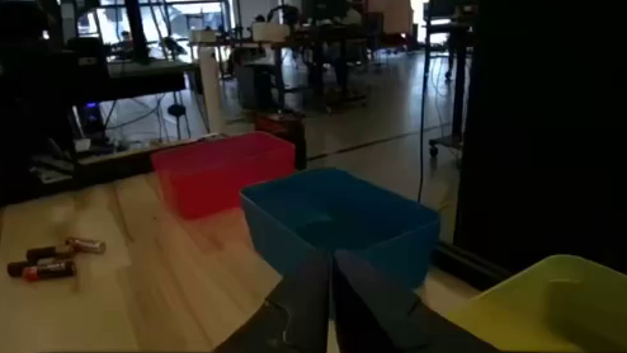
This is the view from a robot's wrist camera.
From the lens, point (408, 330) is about six centimetres away.
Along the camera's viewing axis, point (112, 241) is forty-eight centimetres out.
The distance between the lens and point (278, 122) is three hundred ten centimetres.
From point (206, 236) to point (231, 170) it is ten centimetres.
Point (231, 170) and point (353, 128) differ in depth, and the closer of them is point (231, 170).
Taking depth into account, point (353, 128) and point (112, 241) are three hundred fifty-six centimetres apart.
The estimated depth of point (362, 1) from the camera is four hundred forty-six centimetres.
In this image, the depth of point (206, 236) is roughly forty-eight centimetres.
